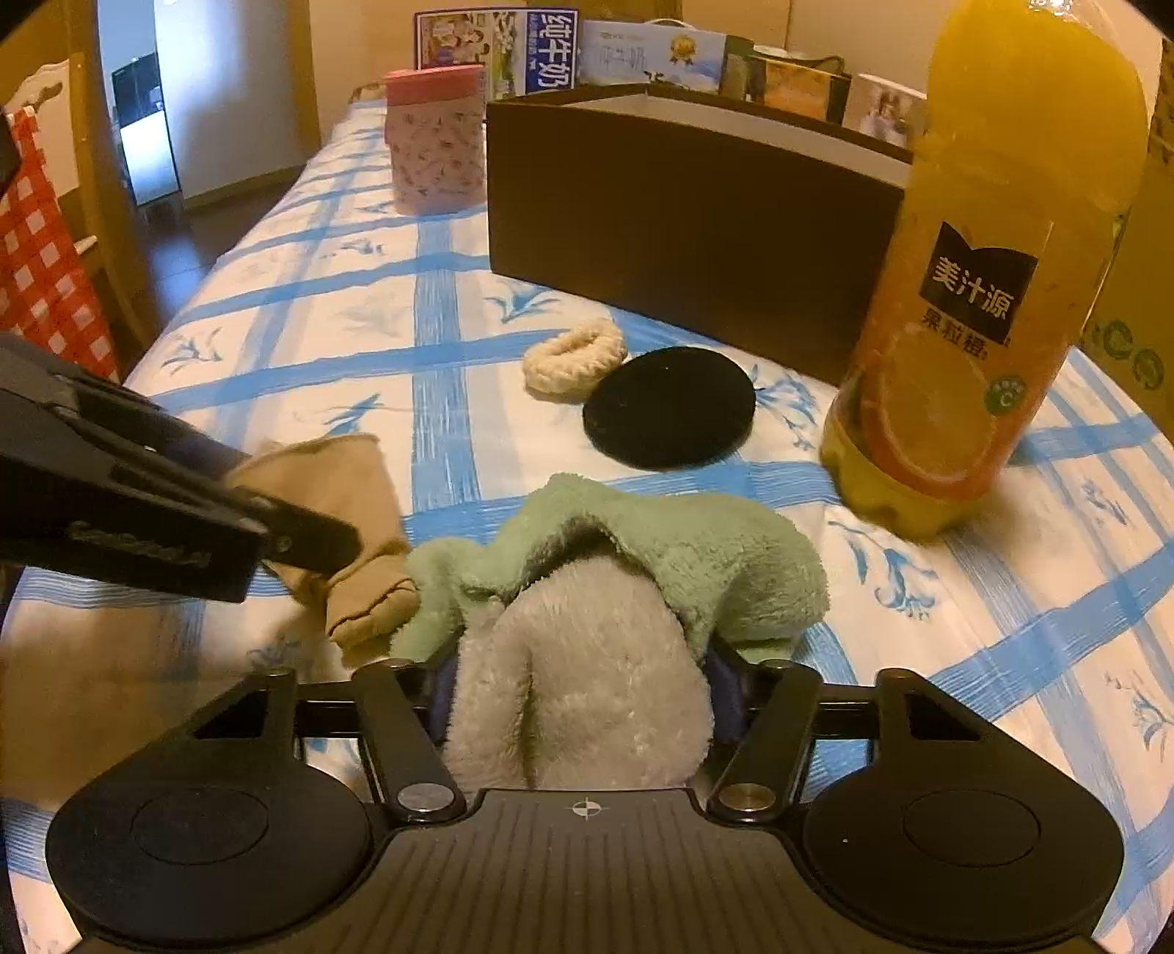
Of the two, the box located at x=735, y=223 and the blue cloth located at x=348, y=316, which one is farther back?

blue cloth

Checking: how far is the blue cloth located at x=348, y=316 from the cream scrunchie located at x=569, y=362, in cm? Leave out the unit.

15.6

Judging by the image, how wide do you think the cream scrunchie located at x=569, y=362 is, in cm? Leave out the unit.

5.0

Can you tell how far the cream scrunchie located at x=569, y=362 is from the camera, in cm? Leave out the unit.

24.1

